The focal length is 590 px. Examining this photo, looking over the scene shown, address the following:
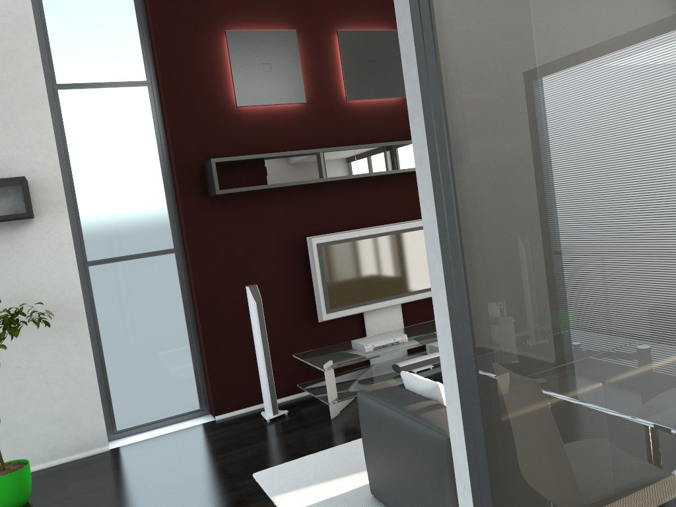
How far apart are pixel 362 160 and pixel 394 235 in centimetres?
81

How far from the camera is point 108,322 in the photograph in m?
5.08

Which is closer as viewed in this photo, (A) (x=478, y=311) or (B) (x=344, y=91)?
(A) (x=478, y=311)

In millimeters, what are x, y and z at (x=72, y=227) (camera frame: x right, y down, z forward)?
(-2239, -220, 4933)

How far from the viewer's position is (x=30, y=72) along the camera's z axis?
4614 mm

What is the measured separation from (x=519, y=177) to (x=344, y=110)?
504 centimetres

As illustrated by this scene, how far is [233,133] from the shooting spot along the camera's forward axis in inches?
209

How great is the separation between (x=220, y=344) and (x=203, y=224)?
43.1 inches

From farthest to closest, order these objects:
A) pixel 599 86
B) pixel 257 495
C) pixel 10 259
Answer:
pixel 10 259 > pixel 257 495 > pixel 599 86

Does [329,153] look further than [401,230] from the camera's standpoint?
No

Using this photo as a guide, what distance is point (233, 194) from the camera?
530 cm

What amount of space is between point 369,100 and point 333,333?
234cm

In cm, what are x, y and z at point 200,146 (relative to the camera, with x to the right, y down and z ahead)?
(-122, -95, 517)

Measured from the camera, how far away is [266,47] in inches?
211

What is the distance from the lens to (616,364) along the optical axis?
30.7 inches

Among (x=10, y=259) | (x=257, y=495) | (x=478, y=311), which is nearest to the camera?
(x=478, y=311)

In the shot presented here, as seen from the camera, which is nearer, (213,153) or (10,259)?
(10,259)

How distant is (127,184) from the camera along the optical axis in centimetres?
513

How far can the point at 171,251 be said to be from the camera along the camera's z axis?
5.29 meters

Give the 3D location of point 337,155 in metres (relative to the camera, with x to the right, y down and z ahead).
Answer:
(0.00, -0.91, 5.40)

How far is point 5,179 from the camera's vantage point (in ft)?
14.1

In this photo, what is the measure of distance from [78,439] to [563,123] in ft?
16.3

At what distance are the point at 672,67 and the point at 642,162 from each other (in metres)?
0.11
